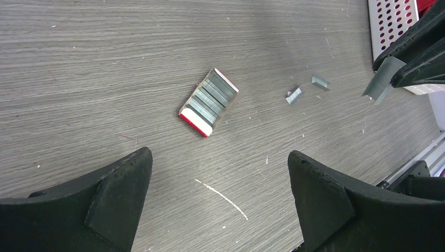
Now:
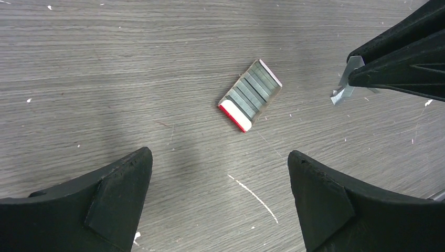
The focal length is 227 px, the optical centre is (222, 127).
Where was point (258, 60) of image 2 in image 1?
[214, 69]
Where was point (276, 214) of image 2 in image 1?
[245, 211]
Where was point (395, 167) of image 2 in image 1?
[351, 156]
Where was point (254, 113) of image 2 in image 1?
[215, 118]
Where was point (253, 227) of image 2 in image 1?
[224, 227]
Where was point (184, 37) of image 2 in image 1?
[140, 53]
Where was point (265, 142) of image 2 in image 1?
[228, 144]
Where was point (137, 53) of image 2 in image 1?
[94, 71]
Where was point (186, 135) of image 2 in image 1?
[150, 145]
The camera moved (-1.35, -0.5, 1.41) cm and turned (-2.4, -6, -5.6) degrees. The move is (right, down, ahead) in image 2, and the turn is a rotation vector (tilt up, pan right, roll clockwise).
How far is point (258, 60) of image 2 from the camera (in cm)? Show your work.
Match in image 1: (214, 69)
Lens distortion: small
Without the rotation = (214, 69) rotated by (2.4, 6, 5.6) degrees = (244, 59)
Shift in x = 244 - 258 = -14 px
Pixels from centre = 244 - 222 = 22 px
Depth = (focal length * move right - pixels from centre * move ahead) / shift = (227 * (-1.35) - 22 * 1.41) / (-14) = (-306.45 - 31.02) / (-14) = -337.47 / (-14) = 24.1 cm
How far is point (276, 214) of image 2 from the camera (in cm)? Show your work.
Match in image 1: (245, 211)
Lens distortion: small
Without the rotation = (245, 211) rotated by (2.4, 6, 5.6) degrees = (261, 204)
Shift in x = 261 - 276 = -15 px
Pixels from centre = 261 - 222 = 39 px
Depth = (focal length * move right - pixels from centre * move ahead) / shift = (227 * (-1.35) - 39 * 1.41) / (-15) = (-306.45 - 54.99) / (-15) = -361.44 / (-15) = 24.1 cm
